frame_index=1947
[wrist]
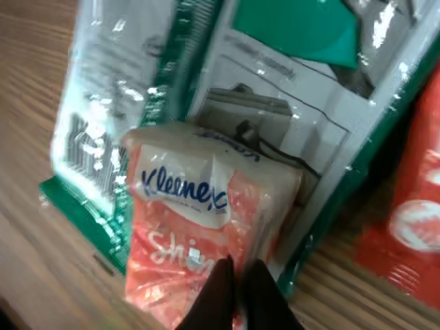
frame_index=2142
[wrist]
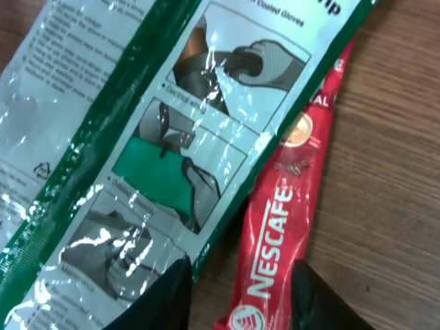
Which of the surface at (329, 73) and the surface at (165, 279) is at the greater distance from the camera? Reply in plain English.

The surface at (329, 73) lies farther out.

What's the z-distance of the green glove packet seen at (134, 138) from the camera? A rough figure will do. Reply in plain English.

I'd estimate 135mm.

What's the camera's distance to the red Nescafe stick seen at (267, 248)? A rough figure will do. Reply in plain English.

The camera is 124mm from the red Nescafe stick seen at (267, 248).

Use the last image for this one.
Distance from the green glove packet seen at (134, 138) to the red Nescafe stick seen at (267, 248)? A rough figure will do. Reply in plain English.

Approximately 75mm.

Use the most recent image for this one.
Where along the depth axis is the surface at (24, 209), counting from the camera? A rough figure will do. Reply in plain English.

I'd estimate 143mm.

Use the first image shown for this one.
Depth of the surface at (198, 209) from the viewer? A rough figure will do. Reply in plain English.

It's 88mm away.

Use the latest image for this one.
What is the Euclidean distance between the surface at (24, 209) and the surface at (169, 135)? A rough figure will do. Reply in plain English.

Best guess: 77mm.

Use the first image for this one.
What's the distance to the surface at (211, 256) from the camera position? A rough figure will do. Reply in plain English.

Depth: 88mm.

